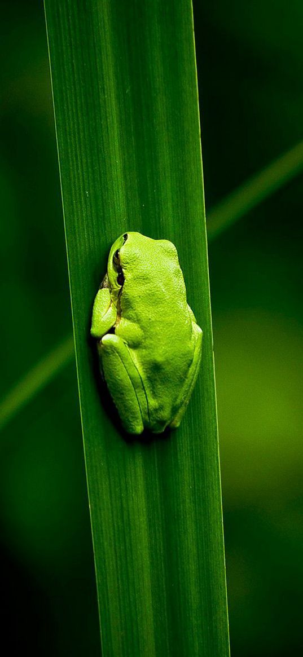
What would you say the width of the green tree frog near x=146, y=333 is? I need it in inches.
0.7 in
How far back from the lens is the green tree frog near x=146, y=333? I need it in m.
0.146 m
